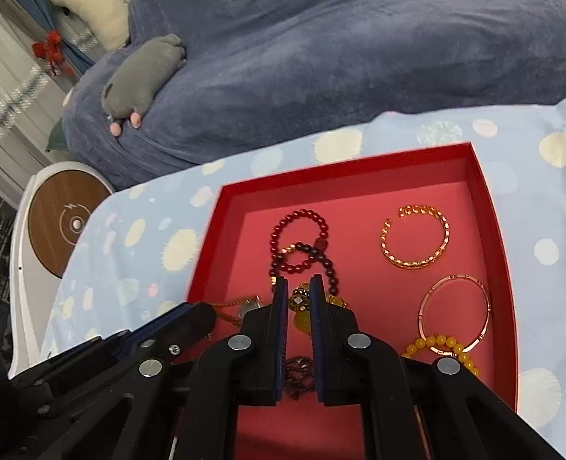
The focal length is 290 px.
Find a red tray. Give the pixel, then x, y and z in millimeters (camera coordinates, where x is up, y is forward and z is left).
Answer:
(478,200), at (22, 186, -151)

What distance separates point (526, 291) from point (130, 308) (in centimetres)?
42.9

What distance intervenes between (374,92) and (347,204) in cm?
49.9

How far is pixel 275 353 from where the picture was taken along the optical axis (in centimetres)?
7.7

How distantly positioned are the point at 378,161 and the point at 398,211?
48 millimetres

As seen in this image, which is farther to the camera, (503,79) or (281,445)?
(503,79)

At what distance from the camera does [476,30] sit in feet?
1.436

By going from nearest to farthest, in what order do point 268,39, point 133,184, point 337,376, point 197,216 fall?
1. point 337,376
2. point 197,216
3. point 268,39
4. point 133,184

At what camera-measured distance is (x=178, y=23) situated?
40.27 inches

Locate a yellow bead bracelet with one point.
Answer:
(301, 321)

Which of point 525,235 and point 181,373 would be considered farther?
point 525,235

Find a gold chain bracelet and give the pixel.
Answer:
[417, 235]

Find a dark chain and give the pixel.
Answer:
[298, 373]

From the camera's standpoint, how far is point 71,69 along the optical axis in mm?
1086

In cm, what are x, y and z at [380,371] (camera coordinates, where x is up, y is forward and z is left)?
(-3.6, 6.4, -2.4)

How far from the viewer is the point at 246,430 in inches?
7.73

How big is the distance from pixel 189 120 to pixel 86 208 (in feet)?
1.976

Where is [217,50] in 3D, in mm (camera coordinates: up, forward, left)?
(692, 950, 265)

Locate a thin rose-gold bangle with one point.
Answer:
[454, 307]

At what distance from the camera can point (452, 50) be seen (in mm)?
492

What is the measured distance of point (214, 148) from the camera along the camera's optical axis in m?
0.871

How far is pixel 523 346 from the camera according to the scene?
0.136 m
